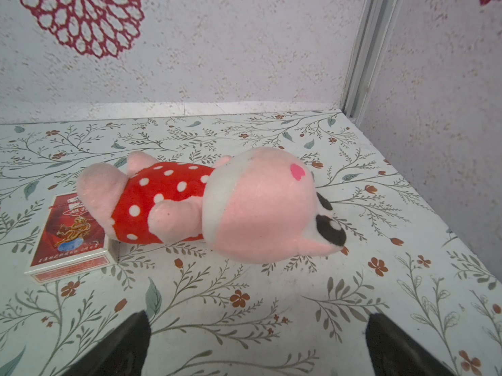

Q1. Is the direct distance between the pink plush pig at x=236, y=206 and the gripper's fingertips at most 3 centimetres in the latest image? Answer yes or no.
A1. no

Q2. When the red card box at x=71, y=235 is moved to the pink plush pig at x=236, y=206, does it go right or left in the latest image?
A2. right

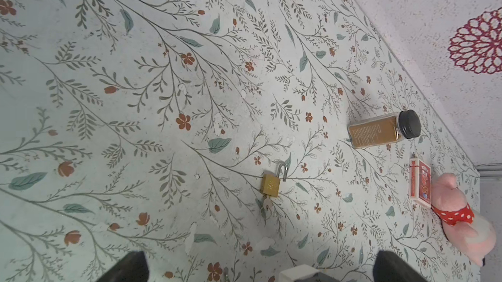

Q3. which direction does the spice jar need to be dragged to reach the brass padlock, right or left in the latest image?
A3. left

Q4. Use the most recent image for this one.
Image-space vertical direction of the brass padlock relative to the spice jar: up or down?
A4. down

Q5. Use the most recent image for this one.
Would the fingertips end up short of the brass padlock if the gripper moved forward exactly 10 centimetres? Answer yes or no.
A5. yes

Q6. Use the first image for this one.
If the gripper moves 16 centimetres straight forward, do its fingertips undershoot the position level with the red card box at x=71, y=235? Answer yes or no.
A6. no

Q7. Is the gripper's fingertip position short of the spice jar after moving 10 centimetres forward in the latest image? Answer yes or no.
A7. yes

